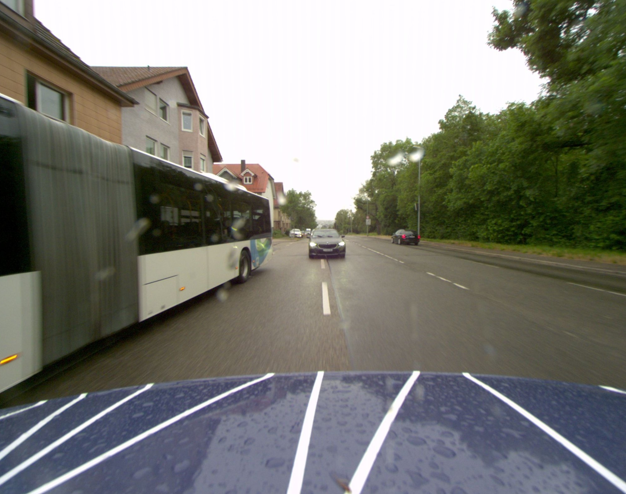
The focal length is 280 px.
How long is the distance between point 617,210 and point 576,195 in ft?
5.97

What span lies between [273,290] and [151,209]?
415cm

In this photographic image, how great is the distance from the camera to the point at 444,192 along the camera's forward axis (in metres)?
27.1

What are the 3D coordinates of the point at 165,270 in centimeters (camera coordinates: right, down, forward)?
(-235, 36, 465)

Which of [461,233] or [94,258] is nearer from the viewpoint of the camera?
[94,258]

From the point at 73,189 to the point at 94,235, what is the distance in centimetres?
56

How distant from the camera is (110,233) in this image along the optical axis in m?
3.63

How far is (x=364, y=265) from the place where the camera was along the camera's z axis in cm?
1222

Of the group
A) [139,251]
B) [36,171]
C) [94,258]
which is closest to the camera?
[36,171]

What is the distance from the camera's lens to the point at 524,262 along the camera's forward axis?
1344 cm

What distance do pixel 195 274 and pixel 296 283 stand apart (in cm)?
368

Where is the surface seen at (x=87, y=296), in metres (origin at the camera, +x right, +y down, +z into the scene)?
(-2.53, 0.55, 3.32)

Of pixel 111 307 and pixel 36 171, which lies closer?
pixel 36 171

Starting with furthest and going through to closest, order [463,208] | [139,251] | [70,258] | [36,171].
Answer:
[463,208], [139,251], [70,258], [36,171]

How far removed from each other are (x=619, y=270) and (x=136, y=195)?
15.8 meters

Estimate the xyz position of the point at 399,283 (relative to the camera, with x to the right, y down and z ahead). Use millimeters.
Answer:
(2597, 1056, 8433)

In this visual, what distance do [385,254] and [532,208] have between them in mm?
9825

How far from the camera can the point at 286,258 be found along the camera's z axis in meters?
15.9

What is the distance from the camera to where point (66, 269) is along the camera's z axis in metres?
3.05

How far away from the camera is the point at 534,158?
16.3m

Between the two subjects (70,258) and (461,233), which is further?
(461,233)

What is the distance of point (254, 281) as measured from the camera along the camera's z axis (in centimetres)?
919

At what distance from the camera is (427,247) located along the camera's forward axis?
81.4 feet
